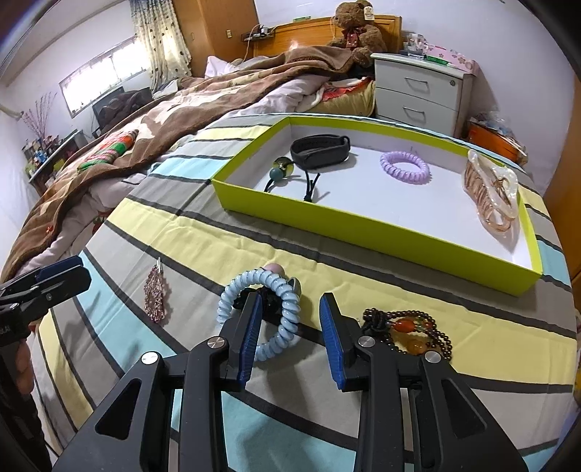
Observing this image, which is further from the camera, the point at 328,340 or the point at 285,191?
the point at 285,191

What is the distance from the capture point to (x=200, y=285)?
156 mm

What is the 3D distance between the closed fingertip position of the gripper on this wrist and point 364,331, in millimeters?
46

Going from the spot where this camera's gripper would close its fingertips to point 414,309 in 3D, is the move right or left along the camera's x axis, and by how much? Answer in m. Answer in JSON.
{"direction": "right", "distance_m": 0.077}

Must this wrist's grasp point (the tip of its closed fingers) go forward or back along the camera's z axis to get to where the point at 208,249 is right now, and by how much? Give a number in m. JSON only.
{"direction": "forward", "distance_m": 0.047}

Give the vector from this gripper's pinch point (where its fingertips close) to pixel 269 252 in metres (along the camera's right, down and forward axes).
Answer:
(-0.016, -0.030, 0.036)

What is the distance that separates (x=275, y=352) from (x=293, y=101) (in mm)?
746

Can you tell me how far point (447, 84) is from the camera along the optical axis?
1.661 feet

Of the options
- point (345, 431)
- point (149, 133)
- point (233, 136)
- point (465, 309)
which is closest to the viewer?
point (345, 431)

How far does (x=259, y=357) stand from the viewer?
0.370ft

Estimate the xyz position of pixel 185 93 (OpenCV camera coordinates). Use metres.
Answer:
(-0.765, -1.114, 1.243)

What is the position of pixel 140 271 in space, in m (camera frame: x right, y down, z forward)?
(-0.137, 0.025, 0.173)

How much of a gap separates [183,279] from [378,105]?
41.35 inches

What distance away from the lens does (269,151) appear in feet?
0.79

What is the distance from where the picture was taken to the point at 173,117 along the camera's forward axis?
632 mm

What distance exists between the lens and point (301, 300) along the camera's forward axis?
0.454ft

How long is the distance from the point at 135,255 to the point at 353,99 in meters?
0.96

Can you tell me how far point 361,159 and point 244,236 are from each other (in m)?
0.15

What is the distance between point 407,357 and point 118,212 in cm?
34.8

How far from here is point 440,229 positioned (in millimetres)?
151

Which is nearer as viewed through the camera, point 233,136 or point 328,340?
point 328,340

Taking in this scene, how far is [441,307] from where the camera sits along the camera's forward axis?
0.379 ft

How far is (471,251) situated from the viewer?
0.330 feet

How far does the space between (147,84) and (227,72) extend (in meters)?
1.28

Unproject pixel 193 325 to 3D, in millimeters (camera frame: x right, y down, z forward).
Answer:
(-66, 56, 136)

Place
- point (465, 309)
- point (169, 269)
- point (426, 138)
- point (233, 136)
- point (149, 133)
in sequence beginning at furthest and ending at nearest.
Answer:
point (149, 133)
point (233, 136)
point (426, 138)
point (169, 269)
point (465, 309)

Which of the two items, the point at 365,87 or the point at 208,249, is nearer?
the point at 208,249
